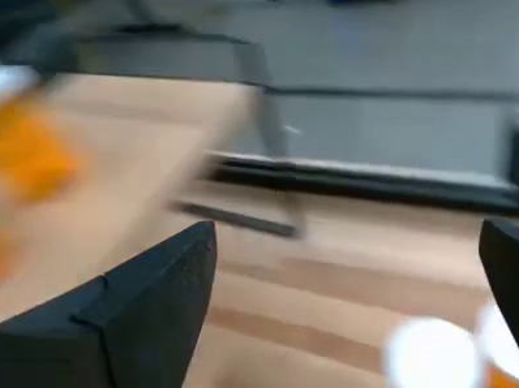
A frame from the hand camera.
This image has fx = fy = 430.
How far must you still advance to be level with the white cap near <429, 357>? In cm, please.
Approx. 6.9 cm.
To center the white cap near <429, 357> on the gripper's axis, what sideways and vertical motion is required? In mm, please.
To center the white cap near <429, 357> on the tool axis, the gripper moves 47 mm to the right and 110 mm down.
